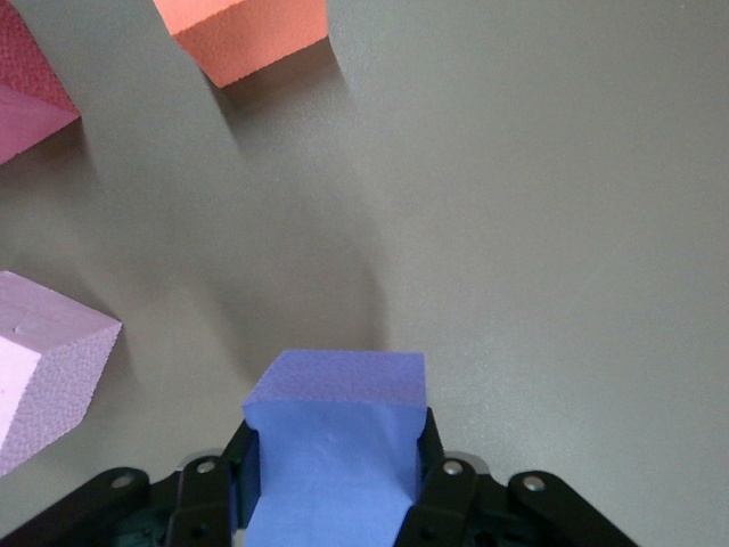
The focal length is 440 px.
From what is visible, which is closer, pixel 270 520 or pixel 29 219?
pixel 270 520

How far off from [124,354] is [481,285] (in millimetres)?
188

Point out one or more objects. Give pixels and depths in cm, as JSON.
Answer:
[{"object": "pink block", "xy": [47, 372], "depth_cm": 17.8}, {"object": "purple block", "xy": [337, 440], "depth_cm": 13.2}]

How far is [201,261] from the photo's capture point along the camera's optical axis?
22.3cm

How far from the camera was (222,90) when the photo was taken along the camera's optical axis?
21.4cm

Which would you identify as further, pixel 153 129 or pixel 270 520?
pixel 153 129

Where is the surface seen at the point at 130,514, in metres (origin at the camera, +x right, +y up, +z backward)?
(-0.056, -0.055, -0.102)

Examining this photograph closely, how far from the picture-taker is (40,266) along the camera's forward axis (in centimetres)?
22.2

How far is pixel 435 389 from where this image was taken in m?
0.233

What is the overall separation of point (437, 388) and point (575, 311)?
0.271 ft

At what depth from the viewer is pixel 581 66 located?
0.217 metres

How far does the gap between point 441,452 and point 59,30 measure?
25.2 cm

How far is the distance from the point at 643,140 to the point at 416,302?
14.1 cm

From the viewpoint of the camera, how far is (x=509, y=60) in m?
0.216

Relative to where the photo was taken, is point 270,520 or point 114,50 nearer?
point 270,520

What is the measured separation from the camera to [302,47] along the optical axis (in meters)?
0.212

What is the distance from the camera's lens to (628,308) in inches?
9.09

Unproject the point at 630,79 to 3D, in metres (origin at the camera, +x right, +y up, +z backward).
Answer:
(0.131, 0.099, -0.218)
